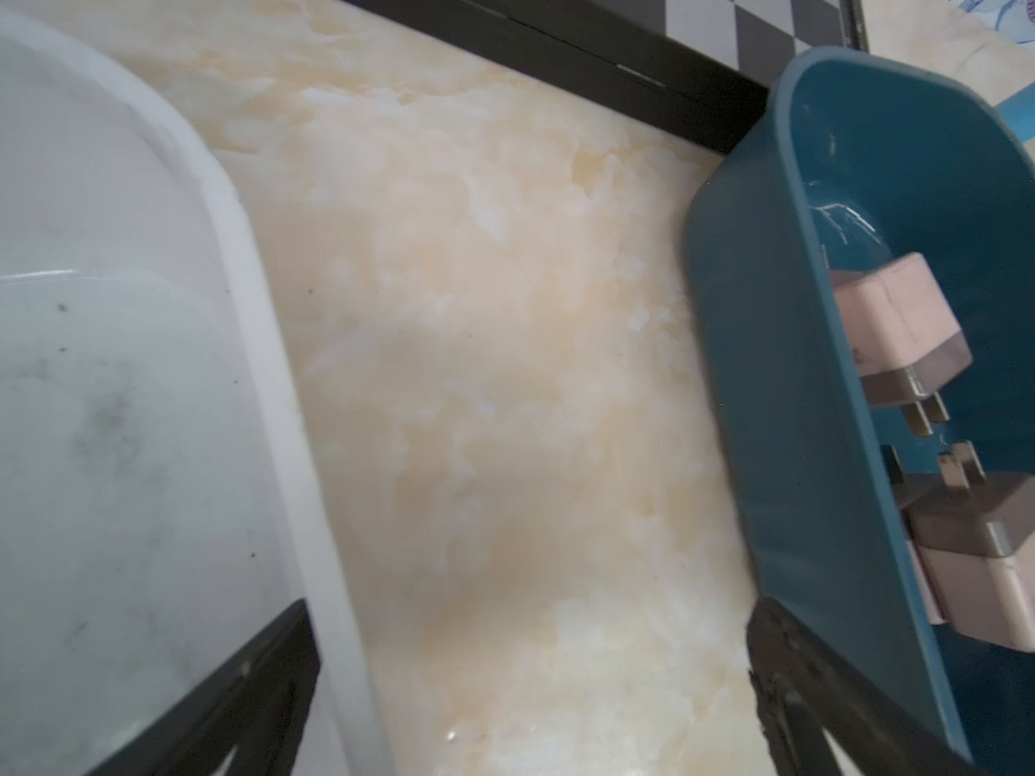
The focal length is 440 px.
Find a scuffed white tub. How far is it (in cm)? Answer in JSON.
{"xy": [127, 526], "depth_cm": 11.0}
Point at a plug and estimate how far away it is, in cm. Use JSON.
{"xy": [903, 332], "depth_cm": 15.2}
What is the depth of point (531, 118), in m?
0.183
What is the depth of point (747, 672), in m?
0.162
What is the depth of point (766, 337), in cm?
14.6
